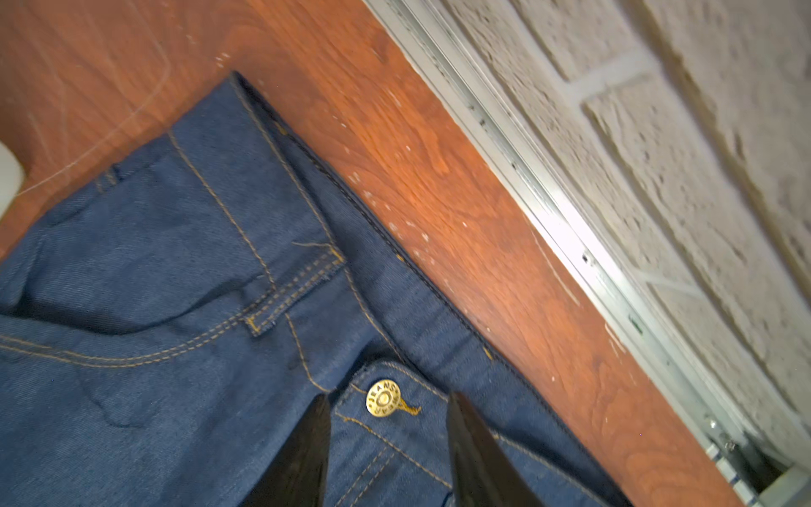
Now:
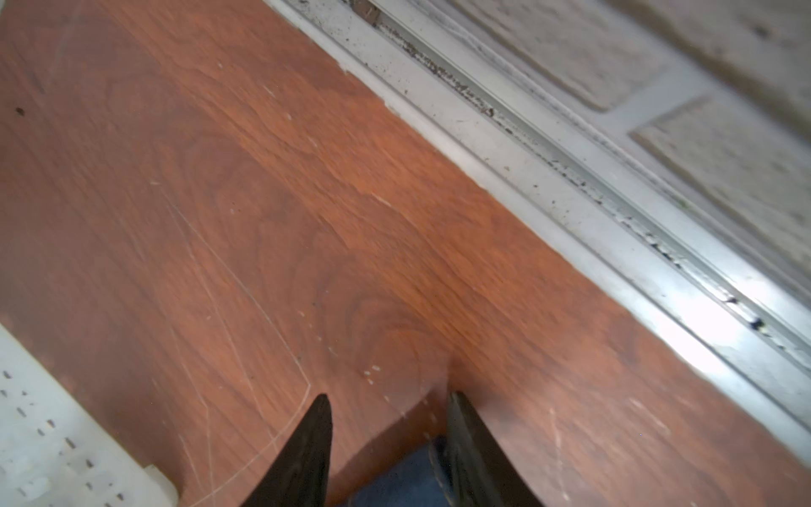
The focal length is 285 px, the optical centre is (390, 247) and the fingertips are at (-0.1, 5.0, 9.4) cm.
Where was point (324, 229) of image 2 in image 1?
out of view
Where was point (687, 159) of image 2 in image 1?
out of view
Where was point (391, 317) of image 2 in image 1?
[240, 15]
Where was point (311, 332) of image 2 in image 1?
[172, 21]
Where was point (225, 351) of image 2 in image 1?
[85, 32]
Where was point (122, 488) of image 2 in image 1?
out of view
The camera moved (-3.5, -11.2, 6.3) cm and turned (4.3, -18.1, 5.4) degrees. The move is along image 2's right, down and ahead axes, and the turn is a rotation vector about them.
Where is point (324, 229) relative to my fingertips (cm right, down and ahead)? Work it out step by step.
In image 1: out of view, so can't triangulate
Estimated depth ~ 10.4 cm
Right of the camera = (x - centre x) * depth / focal length = (324 - 390) * 10.4 / 285 = -2.4 cm
Down from the camera = (y - centre y) * depth / focal length = (229 - 247) * 10.4 / 285 = -0.7 cm
From the fingertips = (right, down, depth) - fingertips = (-2.4, -0.7, 10.4) - (-0.1, 5.0, 9.4) = (-2.3, -5.7, 1.0) cm
Between the fingers? no
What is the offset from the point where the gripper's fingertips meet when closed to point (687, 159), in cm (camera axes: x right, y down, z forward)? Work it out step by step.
In image 1: out of view, so can't triangulate
Estimated depth ~ 10.1 cm
Right of the camera ~ 10.6 cm
Down from the camera ~ -2.9 cm
From the fingertips = (right, down, depth) - fingertips = (10.6, -2.9, 10.1) - (-0.1, 5.0, 9.4) = (10.7, -7.9, 0.7) cm
Between the fingers? no
